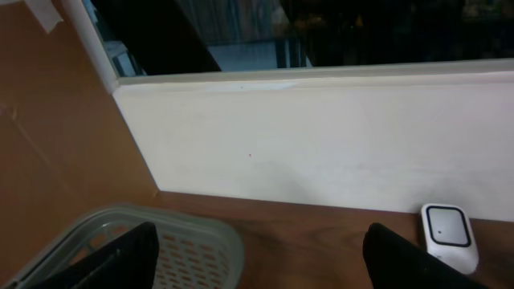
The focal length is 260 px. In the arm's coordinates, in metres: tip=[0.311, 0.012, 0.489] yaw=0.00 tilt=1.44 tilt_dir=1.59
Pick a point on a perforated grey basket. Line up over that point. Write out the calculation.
Perforated grey basket: at (201, 261)
Spot straight below the gripper: below the picture
Offset right in the picture ≈ -0.130 m
Offset up in the picture ≈ 0.185 m
Picture right, in the arm's axes = (cos(yaw), sin(yaw)) = (cos(0.00), sin(0.00)) = (1.000, 0.000)
Picture up, in the arm's axes = (-sin(yaw), cos(yaw)) = (0.000, 1.000)
Move = offset right × picture right + offset up × picture up = -0.130 × (1.000, 0.000) + 0.185 × (0.000, 1.000) = (-0.130, 0.185) m
Goal = tip + move = (0.311, 0.012) + (-0.130, 0.185) = (0.181, 0.197) m
Distance to move = √((-0.130)² + 0.185²) = 0.226 m
Already lined up (within 0.02 m)? 0.226 ≥ 0.02, so no
